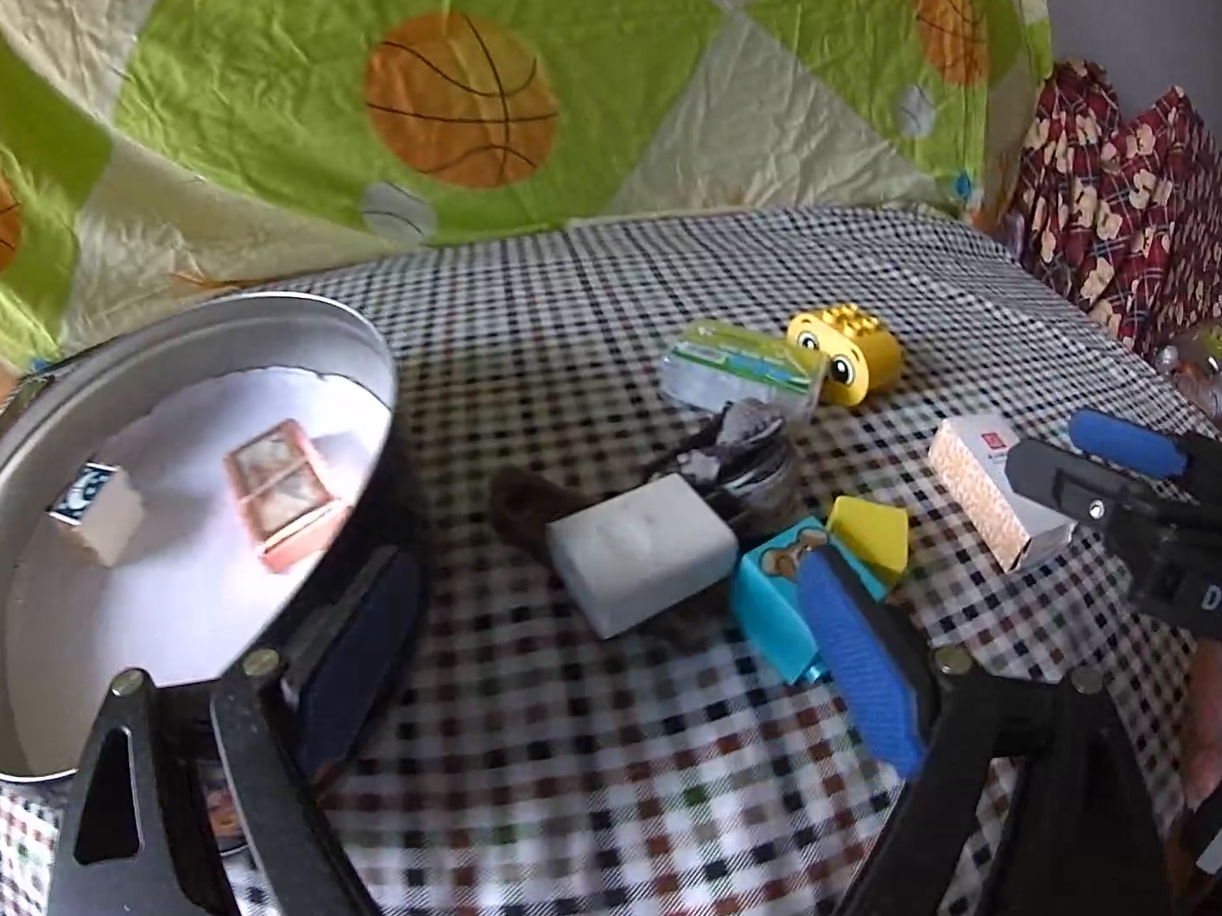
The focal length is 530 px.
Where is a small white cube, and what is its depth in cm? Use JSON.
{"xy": [629, 557], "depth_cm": 14.8}
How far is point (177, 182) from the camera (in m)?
0.31
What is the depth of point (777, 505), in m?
0.18
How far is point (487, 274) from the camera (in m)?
0.39
